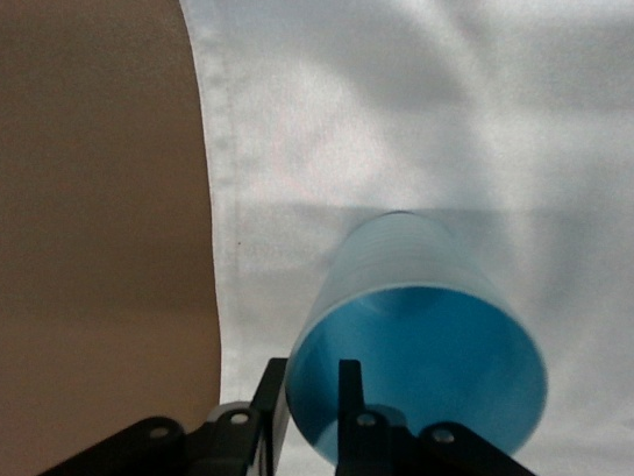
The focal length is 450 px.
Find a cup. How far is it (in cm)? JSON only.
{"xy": [405, 305], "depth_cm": 21.2}
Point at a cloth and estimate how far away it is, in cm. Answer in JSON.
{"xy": [506, 92], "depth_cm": 17.5}
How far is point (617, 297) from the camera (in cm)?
20.5
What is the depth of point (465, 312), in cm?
19.1
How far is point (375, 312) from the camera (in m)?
0.212
